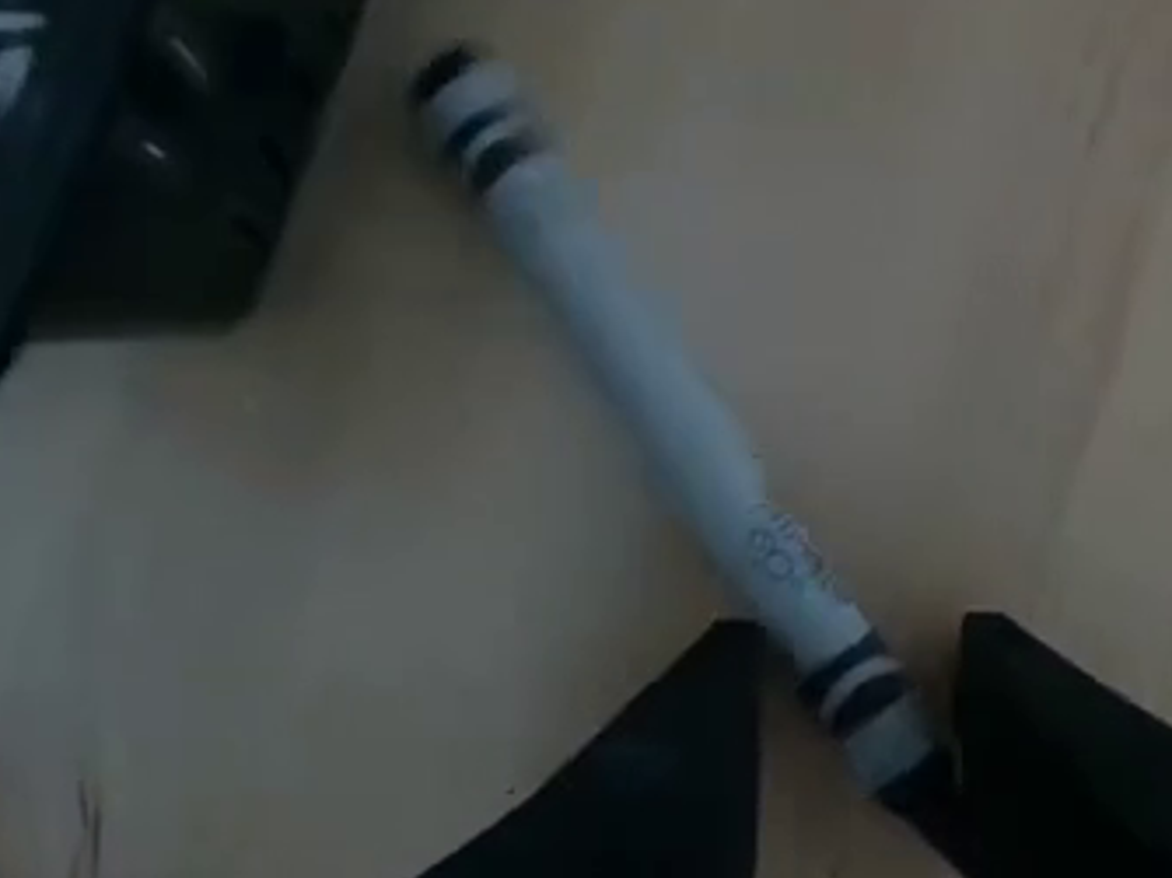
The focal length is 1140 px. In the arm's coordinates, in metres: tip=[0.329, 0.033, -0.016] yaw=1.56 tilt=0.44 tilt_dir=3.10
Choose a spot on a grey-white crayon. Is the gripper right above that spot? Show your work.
Grey-white crayon: pixel (858, 694)
Spot straight below the gripper: (860, 670)
Gap right in the image: about -0.001 m
Gap up in the image: about -0.001 m
Image right, in the arm's axes = (cos(yaw), sin(yaw)) = (cos(1.56), sin(1.56)) = (0.011, 1.000)
Image up, in the arm's axes = (-sin(yaw), cos(yaw)) = (-1.000, 0.011)
Move = gap right * image right + gap up * image up = -0.001 * (0.011, 1.000) + (-0.001) * (-1.000, 0.011) = (0.001, -0.001) m
Goal = tip + move = (0.329, 0.033) + (0.001, -0.001) = (0.330, 0.032) m
Distance to move = sqrt(0.001^2 + (-0.001)^2) = 0.001 m
Lined up (within 0.02 m)? 0.001 < 0.02, so yes
